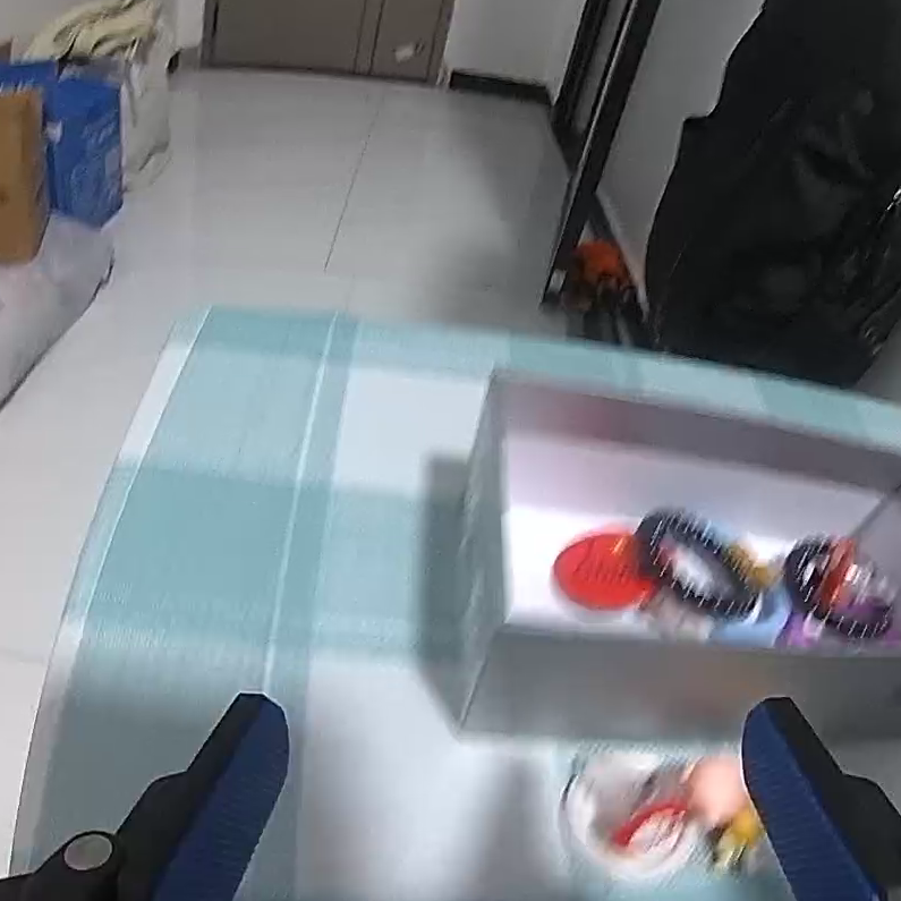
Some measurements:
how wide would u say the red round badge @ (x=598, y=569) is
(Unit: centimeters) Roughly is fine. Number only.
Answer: 3
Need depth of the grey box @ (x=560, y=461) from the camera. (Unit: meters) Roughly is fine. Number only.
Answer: 0.25
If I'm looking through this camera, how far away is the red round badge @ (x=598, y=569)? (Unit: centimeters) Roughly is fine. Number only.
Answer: 24
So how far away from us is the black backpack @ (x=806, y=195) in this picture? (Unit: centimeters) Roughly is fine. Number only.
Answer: 44
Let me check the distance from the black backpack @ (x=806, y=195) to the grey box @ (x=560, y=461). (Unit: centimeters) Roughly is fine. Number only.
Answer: 35
